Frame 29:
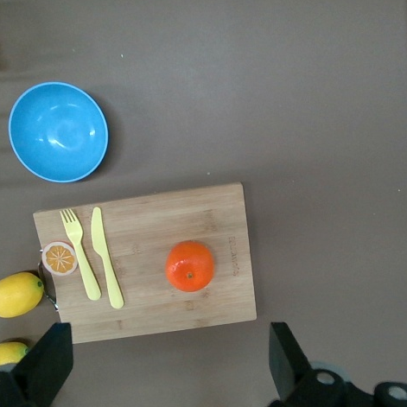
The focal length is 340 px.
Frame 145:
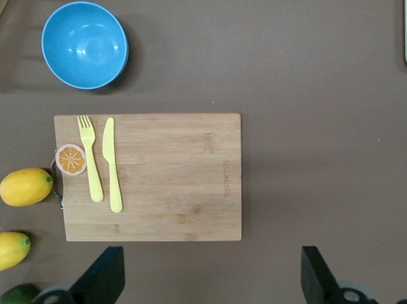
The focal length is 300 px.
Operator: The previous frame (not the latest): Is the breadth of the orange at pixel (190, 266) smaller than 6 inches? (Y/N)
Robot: Y
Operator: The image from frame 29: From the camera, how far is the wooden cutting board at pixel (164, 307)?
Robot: 22.1 inches
